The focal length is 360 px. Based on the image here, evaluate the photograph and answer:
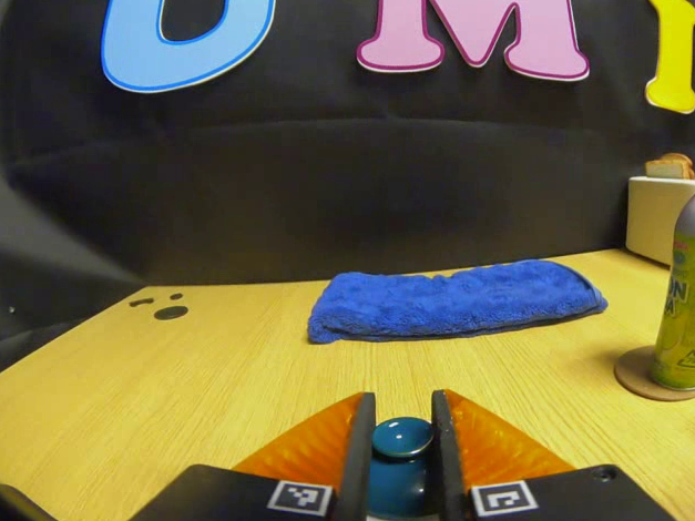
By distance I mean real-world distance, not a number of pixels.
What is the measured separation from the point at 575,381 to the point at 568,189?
375mm

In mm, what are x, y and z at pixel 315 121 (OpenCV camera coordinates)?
(-47, -204, 429)

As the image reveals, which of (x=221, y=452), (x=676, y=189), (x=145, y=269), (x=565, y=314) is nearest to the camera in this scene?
(x=221, y=452)

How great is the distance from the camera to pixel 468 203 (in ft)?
1.544

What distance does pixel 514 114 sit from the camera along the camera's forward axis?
0.406m

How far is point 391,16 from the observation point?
355 millimetres

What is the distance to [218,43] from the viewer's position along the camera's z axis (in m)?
0.373

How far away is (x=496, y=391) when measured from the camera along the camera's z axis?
222mm

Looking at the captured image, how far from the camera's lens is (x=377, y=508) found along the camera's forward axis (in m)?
0.088

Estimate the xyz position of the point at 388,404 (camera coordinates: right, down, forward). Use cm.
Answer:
(2.6, 11.6, 23.1)

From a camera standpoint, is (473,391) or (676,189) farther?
(676,189)

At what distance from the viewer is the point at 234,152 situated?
17.78 inches

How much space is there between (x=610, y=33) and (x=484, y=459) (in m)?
0.628

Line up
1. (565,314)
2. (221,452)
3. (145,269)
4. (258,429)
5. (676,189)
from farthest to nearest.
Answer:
1. (145,269)
2. (676,189)
3. (565,314)
4. (258,429)
5. (221,452)

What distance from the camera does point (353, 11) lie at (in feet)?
1.175

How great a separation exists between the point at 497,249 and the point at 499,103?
247mm

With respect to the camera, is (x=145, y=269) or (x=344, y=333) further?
(x=145, y=269)

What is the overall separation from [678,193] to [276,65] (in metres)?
0.596

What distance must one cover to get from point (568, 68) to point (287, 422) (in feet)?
1.863

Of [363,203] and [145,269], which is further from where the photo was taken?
[145,269]

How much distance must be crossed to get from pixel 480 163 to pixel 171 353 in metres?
0.469

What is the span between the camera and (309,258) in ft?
1.730

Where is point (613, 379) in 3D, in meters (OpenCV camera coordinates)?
(0.190, 0.106, 0.193)
